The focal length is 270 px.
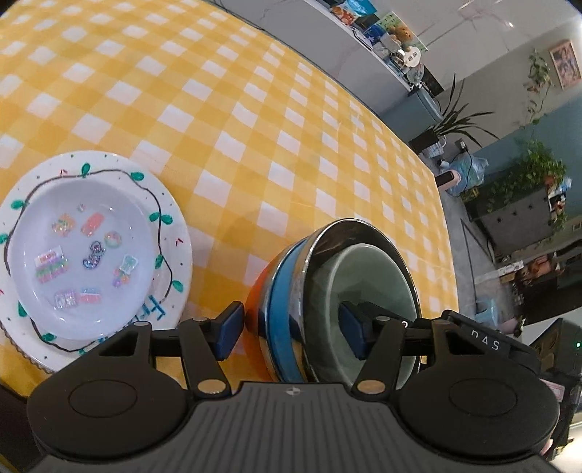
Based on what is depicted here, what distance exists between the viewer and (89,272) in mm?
129

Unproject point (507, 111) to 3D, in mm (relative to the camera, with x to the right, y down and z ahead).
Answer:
(1784, -1091, 1506)

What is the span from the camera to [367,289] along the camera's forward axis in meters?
0.183

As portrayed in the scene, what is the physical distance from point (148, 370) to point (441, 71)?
218.1 centimetres

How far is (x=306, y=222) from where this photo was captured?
0.281m

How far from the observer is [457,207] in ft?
7.217

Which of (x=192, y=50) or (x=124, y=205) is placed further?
(x=192, y=50)

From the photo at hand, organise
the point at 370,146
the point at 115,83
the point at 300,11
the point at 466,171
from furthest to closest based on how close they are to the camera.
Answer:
the point at 466,171, the point at 300,11, the point at 370,146, the point at 115,83

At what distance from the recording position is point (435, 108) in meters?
1.337

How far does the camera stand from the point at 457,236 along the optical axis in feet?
6.173

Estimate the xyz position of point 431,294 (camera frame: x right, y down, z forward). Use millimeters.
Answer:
(235, 86, 410)

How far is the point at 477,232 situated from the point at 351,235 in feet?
10.079

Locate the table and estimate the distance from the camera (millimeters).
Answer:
[255, 109], 294 millimeters

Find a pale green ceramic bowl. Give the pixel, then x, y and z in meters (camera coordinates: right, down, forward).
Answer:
(369, 273), at (0.052, 0.020, 0.178)

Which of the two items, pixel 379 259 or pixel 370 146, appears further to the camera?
pixel 370 146

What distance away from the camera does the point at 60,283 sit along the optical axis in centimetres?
11.4

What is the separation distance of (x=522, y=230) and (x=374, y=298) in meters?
3.380

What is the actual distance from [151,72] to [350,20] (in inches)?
64.38

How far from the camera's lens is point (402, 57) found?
1.348m
